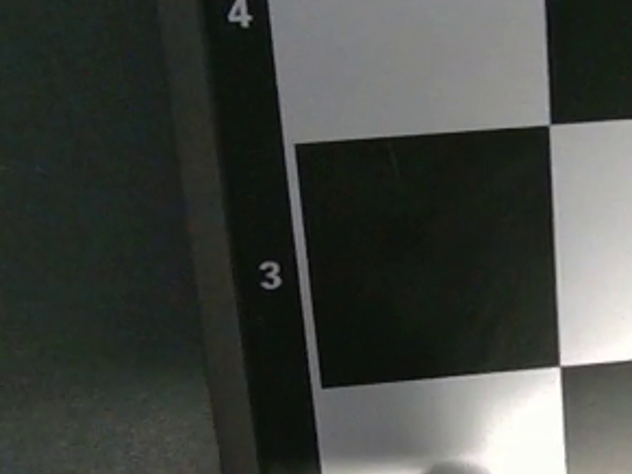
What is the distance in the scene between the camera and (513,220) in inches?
4.15

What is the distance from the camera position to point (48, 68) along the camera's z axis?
123 mm

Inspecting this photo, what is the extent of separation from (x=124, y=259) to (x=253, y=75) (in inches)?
1.42

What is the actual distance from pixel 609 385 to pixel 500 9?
5.0 centimetres

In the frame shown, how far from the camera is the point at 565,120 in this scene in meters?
0.103

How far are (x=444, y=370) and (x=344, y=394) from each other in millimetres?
13

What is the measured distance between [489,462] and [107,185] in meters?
0.065

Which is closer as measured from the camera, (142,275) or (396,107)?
(396,107)

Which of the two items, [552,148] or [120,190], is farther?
[120,190]

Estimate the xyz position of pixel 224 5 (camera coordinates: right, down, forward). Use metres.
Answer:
(-0.010, -0.027, 0.104)

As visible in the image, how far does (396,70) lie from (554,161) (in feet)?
0.074

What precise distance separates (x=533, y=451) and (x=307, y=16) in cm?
6.2

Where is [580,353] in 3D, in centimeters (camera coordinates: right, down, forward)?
(3.5, 1.5, 10.8)

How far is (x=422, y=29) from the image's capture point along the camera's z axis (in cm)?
10.3

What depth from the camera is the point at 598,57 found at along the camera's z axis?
0.333 ft

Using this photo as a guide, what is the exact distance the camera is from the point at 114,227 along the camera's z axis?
12.6 cm

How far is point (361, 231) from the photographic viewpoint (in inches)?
4.23

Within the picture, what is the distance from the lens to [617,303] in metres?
0.106

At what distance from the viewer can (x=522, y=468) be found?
0.363 ft

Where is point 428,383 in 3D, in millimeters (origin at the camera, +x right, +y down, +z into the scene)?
(15, 19, 110)
